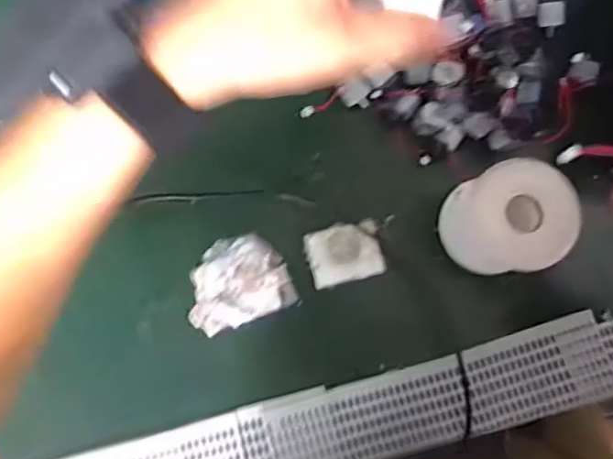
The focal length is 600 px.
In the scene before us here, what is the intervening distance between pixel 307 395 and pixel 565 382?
16.5cm

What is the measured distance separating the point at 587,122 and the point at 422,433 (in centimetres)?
26.0

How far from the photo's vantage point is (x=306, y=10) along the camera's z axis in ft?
0.72

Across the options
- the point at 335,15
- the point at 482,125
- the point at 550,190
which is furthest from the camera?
the point at 482,125

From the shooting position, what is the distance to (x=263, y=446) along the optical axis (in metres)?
0.39

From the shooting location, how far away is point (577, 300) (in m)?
0.43

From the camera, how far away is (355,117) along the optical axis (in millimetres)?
406

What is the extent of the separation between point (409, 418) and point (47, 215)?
26.3 centimetres

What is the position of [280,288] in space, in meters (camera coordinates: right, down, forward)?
(-0.017, 0.038, 0.396)

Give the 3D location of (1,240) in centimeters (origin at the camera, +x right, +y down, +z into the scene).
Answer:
(-11.2, 0.4, 21.9)

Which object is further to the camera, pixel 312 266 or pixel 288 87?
pixel 312 266

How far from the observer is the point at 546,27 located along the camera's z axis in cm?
40.9

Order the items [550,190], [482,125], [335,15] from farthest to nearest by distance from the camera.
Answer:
[482,125]
[550,190]
[335,15]

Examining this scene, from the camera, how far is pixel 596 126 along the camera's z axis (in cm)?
45.0

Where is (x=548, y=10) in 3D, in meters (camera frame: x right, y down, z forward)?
(0.167, -0.152, 0.408)

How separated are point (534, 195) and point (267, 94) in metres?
0.19

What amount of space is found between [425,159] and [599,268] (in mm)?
140

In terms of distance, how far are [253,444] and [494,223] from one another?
0.20 metres

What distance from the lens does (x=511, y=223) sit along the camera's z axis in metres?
0.35

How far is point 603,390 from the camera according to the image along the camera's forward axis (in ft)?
1.30

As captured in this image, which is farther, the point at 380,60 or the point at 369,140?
the point at 369,140

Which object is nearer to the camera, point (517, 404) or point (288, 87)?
point (288, 87)

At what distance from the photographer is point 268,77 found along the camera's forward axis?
0.23 meters
